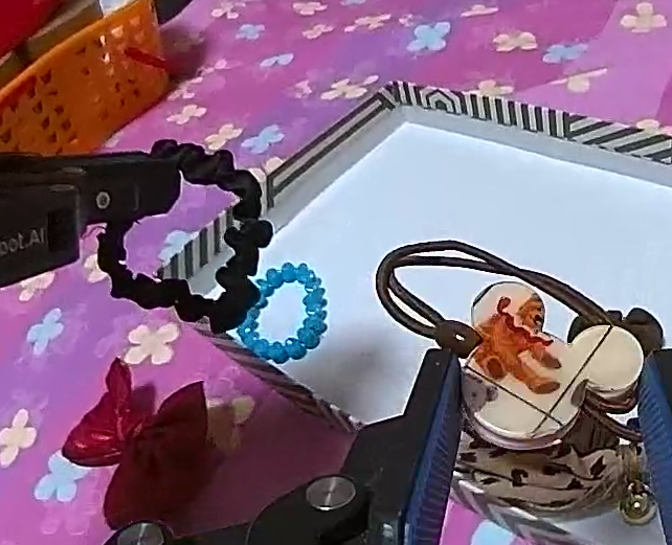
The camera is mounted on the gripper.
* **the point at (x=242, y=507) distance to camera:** 28.8 centimeters
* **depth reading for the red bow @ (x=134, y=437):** 31.2 centimeters
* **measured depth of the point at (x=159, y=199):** 21.2 centimeters
